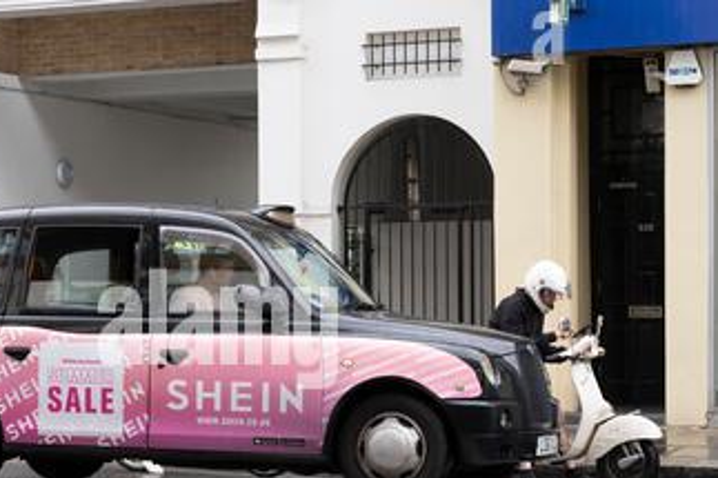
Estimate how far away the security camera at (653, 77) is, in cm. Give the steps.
Edges: (651, 56), (655, 94)
Actual size ≈ 36.5 cm
Size in the image = √((655 - 651)² + (94 - 56)²) = 38 px
Focal length ≈ 1700 px
Depth = focal length · actual size / size in the image = 1700 · 36.5 / 38 = 1632.9 cm
